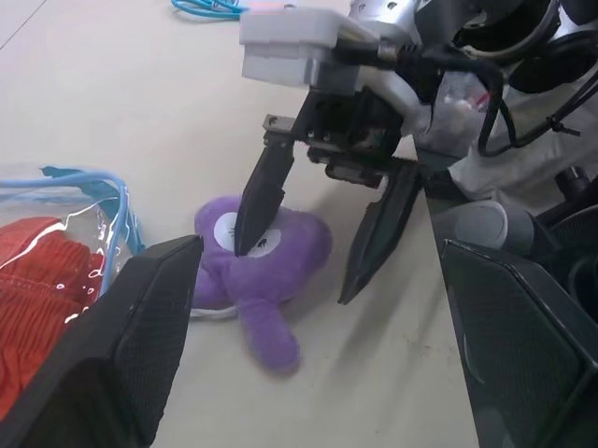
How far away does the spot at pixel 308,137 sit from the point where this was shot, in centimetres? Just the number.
20

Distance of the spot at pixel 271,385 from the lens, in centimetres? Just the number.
21

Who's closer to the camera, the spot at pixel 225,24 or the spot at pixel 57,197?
spot at pixel 57,197

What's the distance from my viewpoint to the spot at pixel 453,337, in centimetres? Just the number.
24

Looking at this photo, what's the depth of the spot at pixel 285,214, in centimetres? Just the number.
24

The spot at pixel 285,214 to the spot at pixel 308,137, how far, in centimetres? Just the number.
6

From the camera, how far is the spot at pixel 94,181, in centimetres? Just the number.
25

